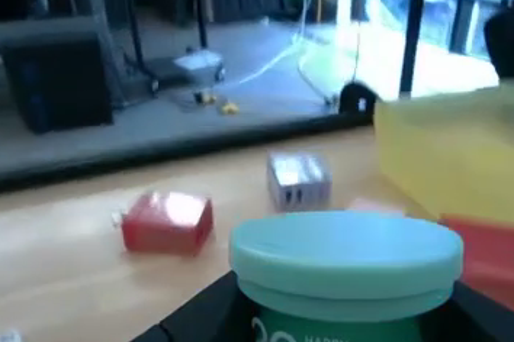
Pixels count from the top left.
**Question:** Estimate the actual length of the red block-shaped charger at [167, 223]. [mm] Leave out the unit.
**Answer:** 66

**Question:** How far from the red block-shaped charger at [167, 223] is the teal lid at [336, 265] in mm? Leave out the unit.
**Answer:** 280

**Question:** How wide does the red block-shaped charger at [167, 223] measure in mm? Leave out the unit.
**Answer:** 47

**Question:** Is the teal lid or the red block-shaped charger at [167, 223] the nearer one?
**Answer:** teal lid

